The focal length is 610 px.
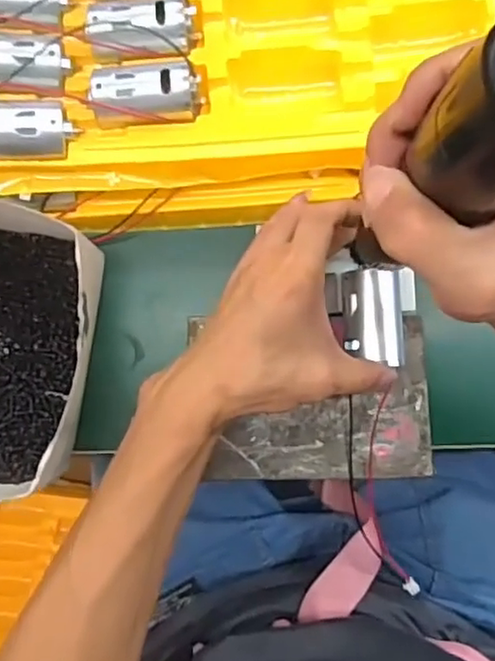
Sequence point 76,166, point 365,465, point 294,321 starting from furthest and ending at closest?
point 365,465
point 76,166
point 294,321

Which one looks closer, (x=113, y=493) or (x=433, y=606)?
(x=113, y=493)

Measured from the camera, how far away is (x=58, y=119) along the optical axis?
32.9cm

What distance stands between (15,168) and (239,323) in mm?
162

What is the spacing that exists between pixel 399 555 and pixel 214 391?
308 millimetres

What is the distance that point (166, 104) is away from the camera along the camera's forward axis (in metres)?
0.334

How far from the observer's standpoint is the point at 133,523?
0.308 metres

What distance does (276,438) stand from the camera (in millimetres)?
378

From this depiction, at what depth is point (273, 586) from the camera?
498mm

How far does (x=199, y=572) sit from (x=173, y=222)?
0.961 ft

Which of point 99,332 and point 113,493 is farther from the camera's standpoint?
point 99,332

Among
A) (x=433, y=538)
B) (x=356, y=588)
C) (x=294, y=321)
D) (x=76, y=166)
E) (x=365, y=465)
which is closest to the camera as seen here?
(x=294, y=321)

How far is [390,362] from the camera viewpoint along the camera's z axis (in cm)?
35.9

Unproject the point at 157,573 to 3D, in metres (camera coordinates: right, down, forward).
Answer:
(-0.047, 0.124, 0.327)

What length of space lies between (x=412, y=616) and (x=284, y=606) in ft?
0.307

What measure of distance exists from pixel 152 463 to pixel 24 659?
0.357ft

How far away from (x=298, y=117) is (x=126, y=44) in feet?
0.359

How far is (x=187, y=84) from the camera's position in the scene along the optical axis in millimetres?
328

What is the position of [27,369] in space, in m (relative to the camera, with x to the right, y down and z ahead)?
(-0.135, 0.023, 0.371)

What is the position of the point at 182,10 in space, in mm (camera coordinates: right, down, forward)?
(-37, -184, 332)

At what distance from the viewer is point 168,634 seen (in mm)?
485

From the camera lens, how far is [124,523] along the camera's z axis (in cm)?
30.7

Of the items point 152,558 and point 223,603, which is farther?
point 223,603
